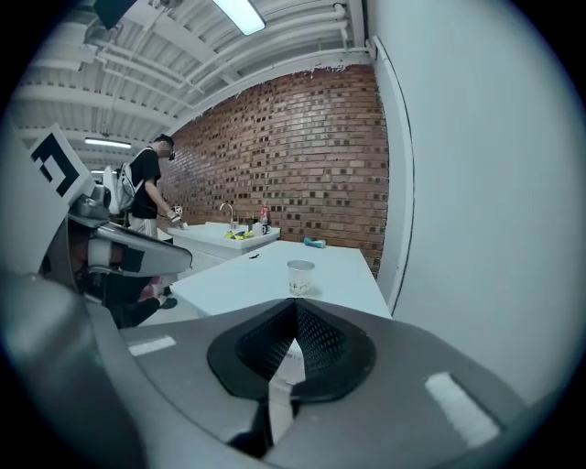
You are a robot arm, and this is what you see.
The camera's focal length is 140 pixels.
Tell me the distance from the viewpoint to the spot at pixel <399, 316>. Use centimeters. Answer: roughly 48.7 centimeters
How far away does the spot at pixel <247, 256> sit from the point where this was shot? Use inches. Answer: roughly 25.6 inches
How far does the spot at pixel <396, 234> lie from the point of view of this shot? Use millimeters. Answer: roughly 683 millimeters
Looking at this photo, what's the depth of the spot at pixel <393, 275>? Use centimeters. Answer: roughly 59.2 centimeters
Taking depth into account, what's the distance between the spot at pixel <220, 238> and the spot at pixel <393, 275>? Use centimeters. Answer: roughly 99.9 centimeters
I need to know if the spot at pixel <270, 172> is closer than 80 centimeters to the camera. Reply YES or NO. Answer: NO
